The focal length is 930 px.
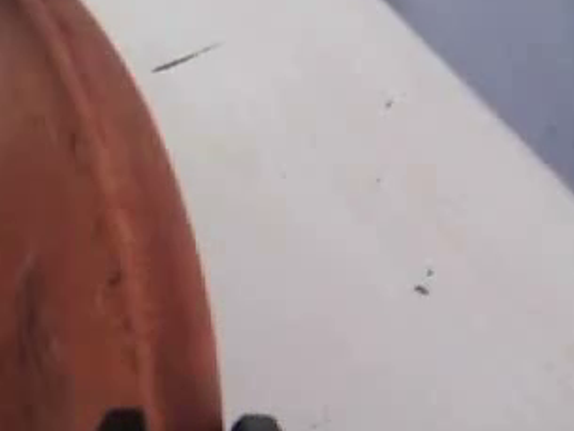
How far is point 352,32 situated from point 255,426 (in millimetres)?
224

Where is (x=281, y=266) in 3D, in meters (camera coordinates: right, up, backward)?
(-0.002, -0.015, -0.282)

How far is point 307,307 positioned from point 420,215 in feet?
0.156

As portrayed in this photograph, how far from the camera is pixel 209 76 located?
30.3cm

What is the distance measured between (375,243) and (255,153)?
47 millimetres

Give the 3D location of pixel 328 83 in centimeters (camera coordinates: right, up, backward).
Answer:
(1.3, 4.3, -30.9)

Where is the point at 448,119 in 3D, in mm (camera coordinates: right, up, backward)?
(51, 31, -311)

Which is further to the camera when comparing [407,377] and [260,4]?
[260,4]

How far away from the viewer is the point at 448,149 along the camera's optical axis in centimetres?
30.7

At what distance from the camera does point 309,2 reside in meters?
0.319

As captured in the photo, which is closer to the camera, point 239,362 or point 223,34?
point 239,362

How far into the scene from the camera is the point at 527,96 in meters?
0.838

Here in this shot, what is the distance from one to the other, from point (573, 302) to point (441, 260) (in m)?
0.041

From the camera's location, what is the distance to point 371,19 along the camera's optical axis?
12.61 inches

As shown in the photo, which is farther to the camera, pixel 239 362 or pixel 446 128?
pixel 446 128

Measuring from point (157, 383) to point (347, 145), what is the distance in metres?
0.211

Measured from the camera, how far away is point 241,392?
10.47 inches

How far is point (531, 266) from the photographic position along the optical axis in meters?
0.296

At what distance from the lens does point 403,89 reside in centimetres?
31.2

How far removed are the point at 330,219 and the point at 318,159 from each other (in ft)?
0.067

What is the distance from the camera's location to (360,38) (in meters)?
0.317
